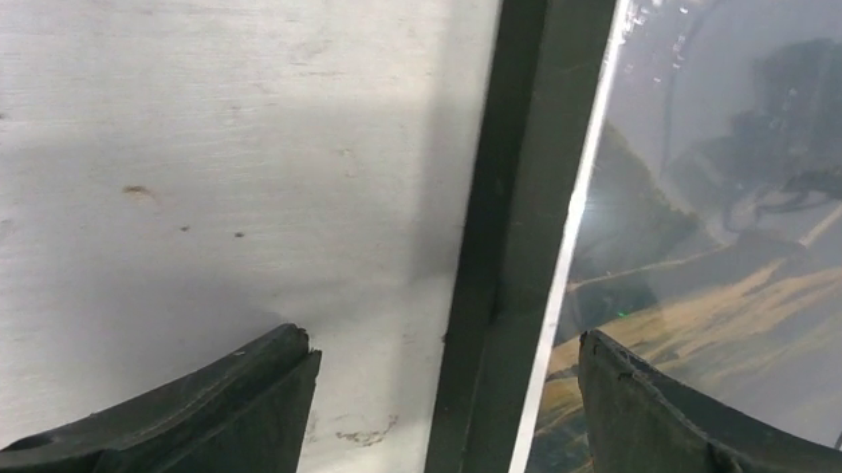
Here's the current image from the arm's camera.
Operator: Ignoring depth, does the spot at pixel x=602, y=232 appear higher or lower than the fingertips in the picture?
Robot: higher
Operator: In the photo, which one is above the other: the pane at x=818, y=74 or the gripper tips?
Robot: the pane at x=818, y=74
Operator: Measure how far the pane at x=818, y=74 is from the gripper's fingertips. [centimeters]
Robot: 17.0
